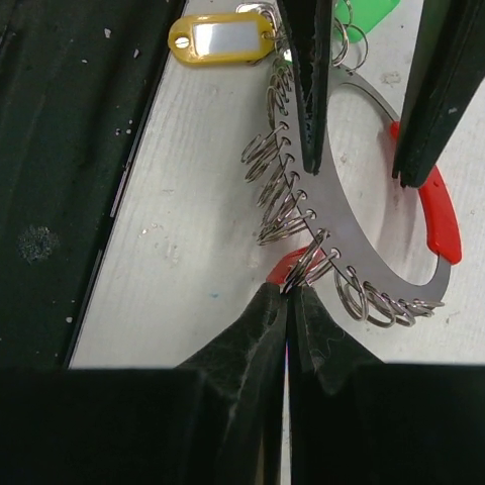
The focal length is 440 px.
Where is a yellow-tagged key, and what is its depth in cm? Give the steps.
Position in the image: (221, 37)
Edges: (168, 41), (273, 36)
Span in the image = √((273 − 168)² + (41 − 36)²) = 105 px
Actual span ≈ 5.0 cm
Depth = focal length × actual span ÷ span in the image = 440 × 5.0 ÷ 105 = 21.0 cm
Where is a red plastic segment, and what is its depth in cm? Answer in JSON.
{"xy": [442, 224], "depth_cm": 20.9}
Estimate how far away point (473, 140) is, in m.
0.241
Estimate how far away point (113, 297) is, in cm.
19.4
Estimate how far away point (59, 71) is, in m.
0.192
